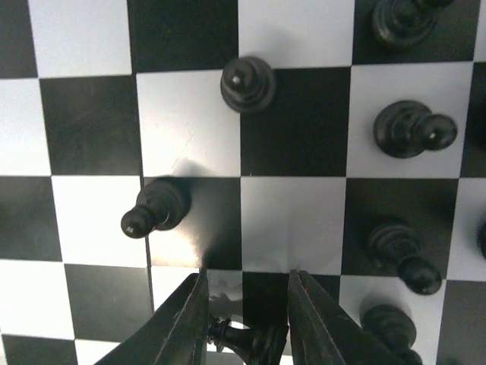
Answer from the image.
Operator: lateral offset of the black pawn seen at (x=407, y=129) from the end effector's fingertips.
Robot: Right by 38 millimeters.
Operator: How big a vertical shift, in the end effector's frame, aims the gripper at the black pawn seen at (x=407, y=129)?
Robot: Up by 52 millimeters.
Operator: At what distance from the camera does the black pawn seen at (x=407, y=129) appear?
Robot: ~72 millimeters.
